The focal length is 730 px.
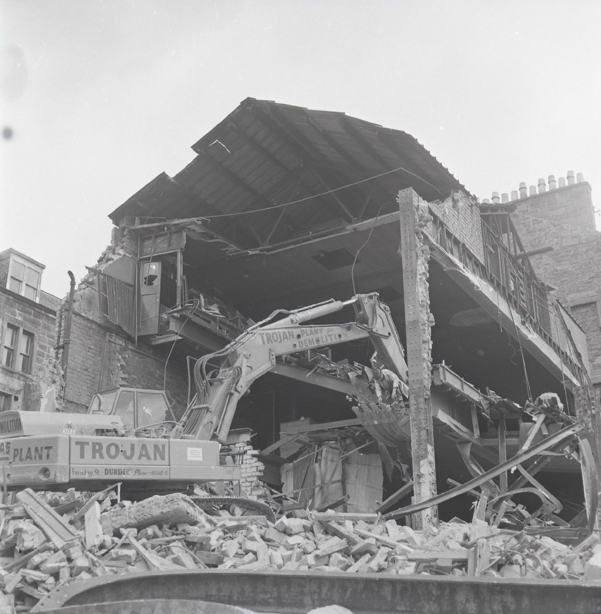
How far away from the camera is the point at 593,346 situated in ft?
112

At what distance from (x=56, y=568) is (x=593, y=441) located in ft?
57.9

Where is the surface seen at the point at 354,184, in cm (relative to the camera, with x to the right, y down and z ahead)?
(145, -330, 1970)

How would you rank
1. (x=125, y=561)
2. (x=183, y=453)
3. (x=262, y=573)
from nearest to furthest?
(x=262, y=573) < (x=125, y=561) < (x=183, y=453)

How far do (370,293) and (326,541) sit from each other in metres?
10.1

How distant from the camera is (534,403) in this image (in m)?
19.0

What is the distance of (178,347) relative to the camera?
70.9 ft

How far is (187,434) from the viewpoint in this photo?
12.9 meters

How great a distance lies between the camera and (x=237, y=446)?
64.1 ft

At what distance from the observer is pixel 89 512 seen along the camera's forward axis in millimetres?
9008

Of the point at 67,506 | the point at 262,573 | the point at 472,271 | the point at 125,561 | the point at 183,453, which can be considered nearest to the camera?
the point at 262,573

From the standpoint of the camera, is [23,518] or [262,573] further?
[23,518]

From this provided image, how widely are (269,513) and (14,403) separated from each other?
19192 millimetres

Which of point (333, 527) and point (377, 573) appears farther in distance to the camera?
point (333, 527)

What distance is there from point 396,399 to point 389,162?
292 inches

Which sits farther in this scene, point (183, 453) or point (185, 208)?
point (185, 208)

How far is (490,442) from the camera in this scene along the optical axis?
64.4ft

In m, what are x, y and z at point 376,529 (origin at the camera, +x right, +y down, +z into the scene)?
(1.07, 3.11, 10.29)

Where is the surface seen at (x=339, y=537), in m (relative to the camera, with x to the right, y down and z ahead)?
(0.51, 3.03, 9.64)

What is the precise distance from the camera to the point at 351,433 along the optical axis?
63.8ft

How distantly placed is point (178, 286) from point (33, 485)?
34.9 ft

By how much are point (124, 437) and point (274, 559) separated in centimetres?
366

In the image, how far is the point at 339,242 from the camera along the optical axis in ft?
68.1
